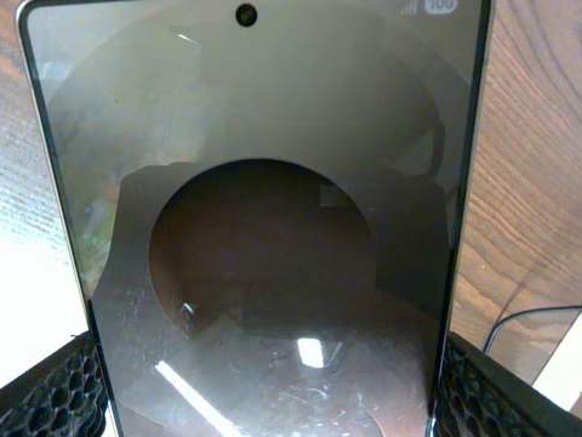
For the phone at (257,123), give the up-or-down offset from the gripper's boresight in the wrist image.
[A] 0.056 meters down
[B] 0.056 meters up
[B] 0.056 meters up

